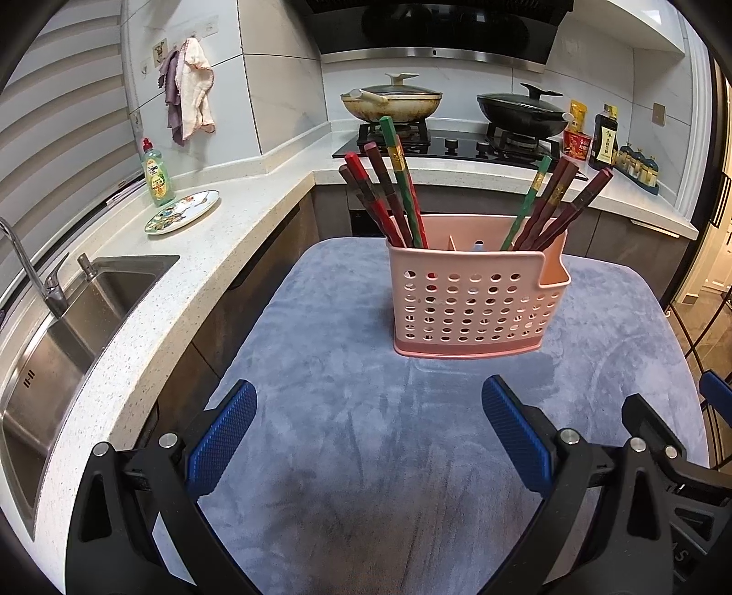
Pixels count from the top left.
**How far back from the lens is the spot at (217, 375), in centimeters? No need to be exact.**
39 centimeters.

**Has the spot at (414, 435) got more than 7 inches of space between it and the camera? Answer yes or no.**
Yes.

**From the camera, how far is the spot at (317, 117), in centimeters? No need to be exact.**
95 centimeters.

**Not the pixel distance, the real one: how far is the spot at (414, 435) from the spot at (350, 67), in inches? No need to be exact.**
49 inches.

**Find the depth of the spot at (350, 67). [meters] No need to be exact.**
0.87 meters.

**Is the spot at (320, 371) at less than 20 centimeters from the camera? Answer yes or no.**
No.

